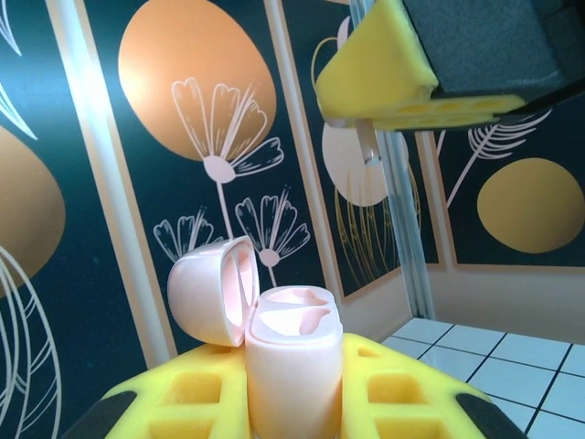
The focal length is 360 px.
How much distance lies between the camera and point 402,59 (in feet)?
0.347

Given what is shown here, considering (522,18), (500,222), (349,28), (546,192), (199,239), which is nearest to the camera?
(522,18)

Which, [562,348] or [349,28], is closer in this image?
[562,348]

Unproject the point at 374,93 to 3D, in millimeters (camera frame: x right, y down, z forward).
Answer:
(26, -40, 114)

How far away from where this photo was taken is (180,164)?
0.532m

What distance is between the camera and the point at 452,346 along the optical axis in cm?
67.2

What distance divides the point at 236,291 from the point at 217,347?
0.013 m

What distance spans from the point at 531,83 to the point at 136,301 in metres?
0.490

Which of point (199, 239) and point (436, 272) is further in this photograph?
point (436, 272)

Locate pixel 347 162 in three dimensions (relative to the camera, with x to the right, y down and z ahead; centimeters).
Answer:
(12.1, -12.6, 76.8)

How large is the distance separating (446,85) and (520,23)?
0.082 ft

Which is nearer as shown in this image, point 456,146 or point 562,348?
point 562,348

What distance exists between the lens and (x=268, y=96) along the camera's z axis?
64.4cm

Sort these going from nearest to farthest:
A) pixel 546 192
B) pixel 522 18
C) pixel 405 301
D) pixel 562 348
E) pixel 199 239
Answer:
1. pixel 522 18
2. pixel 199 239
3. pixel 562 348
4. pixel 546 192
5. pixel 405 301

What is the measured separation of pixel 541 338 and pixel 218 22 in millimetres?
776

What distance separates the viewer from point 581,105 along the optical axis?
0.581 m

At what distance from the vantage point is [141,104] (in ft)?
1.644

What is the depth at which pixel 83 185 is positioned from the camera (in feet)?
1.475

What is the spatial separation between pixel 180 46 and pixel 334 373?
23.04 inches

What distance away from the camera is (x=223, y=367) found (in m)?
0.071

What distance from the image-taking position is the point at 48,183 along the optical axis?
42.6 centimetres

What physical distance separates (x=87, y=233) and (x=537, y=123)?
2.416 feet

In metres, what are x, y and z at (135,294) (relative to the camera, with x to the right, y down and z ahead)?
(-0.207, 0.097, 0.481)
